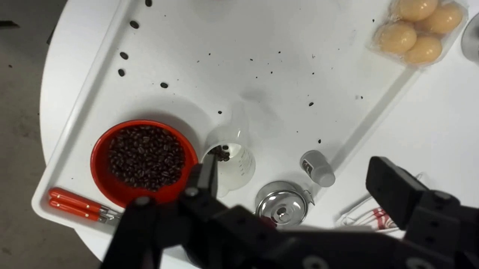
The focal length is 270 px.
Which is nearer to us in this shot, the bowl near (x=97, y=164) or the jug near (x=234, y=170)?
The closer one is the bowl.
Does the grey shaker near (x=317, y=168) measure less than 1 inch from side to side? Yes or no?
No.
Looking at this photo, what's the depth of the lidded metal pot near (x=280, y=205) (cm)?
Its depth is about 49.2 centimeters.
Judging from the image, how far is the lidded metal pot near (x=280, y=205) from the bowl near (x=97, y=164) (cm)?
My estimate is 31.0 centimeters.
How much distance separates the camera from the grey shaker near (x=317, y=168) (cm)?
45.1 centimeters from the camera.
